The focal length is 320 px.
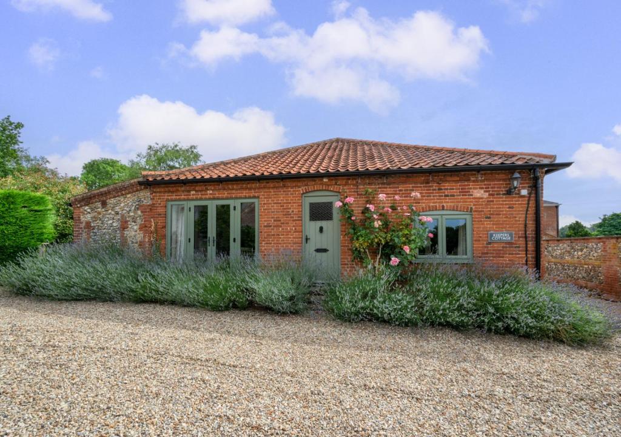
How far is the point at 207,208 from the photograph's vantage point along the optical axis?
9039 millimetres

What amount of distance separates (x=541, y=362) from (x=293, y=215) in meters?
5.80

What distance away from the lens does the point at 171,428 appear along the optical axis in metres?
2.38

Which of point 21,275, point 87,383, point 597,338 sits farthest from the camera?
point 21,275

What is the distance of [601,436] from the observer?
253 centimetres

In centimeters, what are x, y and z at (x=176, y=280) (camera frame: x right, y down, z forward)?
(-267, 124, 647)

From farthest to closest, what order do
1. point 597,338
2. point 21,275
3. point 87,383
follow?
1. point 21,275
2. point 597,338
3. point 87,383

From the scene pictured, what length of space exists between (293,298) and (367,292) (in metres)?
1.38

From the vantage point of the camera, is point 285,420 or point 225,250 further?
point 225,250

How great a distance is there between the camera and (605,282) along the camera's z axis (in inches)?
349

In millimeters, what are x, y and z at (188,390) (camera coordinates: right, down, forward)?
(-1088, 1538, 2902)

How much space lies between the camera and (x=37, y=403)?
8.82ft

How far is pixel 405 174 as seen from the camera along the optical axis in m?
7.84

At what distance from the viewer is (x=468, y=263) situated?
7512 mm

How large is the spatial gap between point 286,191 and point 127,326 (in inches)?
189

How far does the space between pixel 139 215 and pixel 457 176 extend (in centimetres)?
862

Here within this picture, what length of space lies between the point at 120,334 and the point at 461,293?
5261mm

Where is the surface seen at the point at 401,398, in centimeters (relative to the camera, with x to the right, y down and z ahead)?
(81, 161, 291)

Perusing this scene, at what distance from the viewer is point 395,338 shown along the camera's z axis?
4.67 metres

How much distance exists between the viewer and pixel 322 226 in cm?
832

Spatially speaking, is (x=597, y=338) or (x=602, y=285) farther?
(x=602, y=285)

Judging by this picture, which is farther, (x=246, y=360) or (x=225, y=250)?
(x=225, y=250)

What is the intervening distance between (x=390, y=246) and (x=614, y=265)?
20.8 feet
